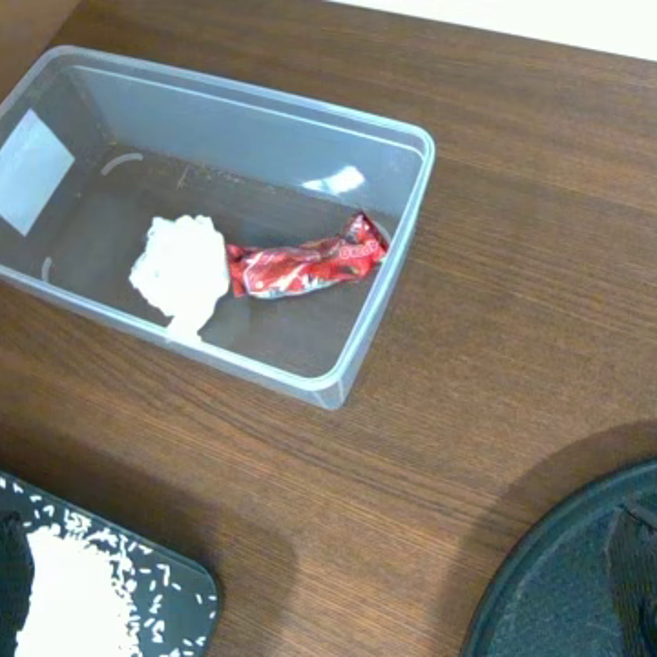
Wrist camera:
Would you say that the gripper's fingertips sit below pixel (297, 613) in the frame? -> No.
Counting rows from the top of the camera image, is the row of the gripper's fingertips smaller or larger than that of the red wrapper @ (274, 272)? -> The row number is larger for the gripper's fingertips.
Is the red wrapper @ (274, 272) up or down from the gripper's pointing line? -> Move the gripper down.
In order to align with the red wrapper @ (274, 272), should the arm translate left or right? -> Left.
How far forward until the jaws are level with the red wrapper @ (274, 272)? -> Estimated 0.337 meters.
